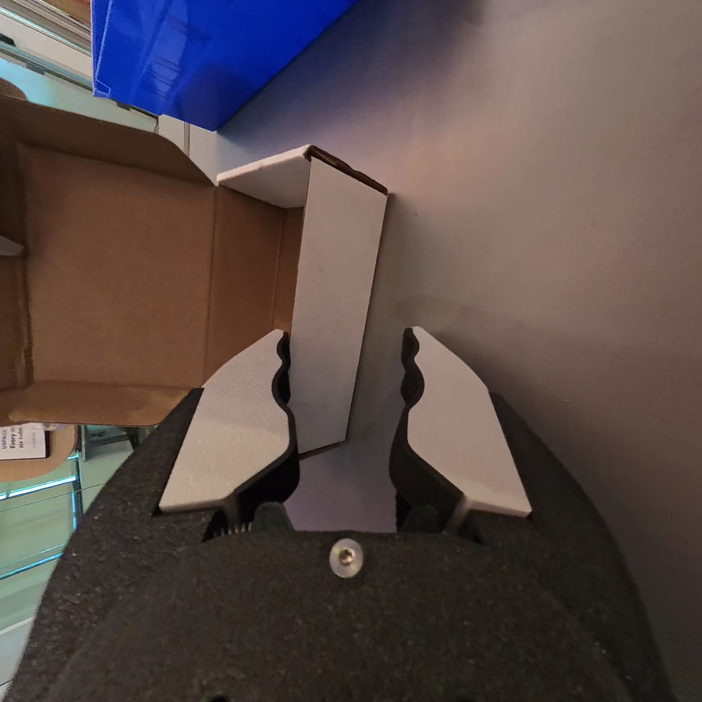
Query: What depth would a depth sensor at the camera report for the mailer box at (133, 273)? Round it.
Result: about 19cm
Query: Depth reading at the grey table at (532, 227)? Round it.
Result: about 11cm
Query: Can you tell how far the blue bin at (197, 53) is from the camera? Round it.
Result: about 21cm
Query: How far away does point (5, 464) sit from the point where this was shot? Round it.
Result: about 33cm
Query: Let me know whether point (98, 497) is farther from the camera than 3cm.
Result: yes
